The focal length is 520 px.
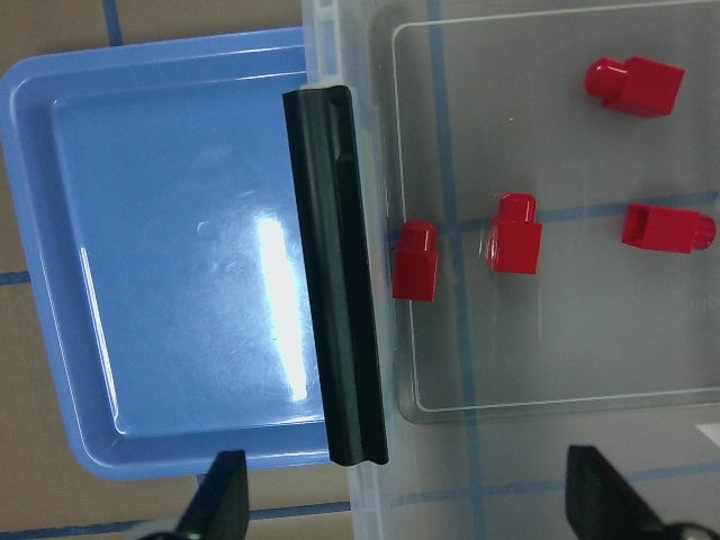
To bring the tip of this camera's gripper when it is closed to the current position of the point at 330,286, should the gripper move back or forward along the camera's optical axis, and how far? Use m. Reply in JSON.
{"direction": "forward", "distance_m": 0.066}

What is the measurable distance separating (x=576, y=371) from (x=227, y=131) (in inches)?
12.88

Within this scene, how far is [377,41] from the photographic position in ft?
1.21

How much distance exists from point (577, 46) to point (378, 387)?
0.29 meters

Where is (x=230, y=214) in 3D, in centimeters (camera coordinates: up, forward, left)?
(4.4, 39.8, 10.1)

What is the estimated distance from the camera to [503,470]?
0.43 metres

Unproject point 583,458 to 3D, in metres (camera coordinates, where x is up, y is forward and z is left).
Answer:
(-0.048, 0.135, -0.057)

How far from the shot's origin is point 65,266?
1.297 ft

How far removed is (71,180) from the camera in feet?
1.29

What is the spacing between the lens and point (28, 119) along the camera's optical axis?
36.9cm

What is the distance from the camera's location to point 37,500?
0.45 metres

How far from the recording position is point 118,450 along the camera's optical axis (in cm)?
42.0

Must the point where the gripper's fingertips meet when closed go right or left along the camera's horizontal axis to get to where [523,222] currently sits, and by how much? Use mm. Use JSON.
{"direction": "right", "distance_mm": 97}

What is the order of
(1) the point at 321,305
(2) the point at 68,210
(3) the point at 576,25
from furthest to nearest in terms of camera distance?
1. (2) the point at 68,210
2. (3) the point at 576,25
3. (1) the point at 321,305

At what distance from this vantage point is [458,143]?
38.2cm

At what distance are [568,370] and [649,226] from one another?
0.419 feet

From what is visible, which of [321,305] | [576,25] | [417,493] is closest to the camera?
[321,305]

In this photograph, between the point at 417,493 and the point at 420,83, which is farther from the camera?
the point at 417,493

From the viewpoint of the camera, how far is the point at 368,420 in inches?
9.33

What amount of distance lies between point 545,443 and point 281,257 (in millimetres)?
262

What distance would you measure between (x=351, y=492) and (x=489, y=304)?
0.20m

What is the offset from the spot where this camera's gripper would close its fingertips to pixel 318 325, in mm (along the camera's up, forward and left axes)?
(34, 72, 32)

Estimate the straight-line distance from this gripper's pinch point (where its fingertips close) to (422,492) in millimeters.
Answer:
307

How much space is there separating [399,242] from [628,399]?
22.6 centimetres

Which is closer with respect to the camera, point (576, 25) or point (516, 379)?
point (576, 25)

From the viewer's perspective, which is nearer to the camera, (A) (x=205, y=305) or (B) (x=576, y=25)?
(B) (x=576, y=25)

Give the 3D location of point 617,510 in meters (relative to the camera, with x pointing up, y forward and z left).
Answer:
(-0.052, 0.115, -0.056)
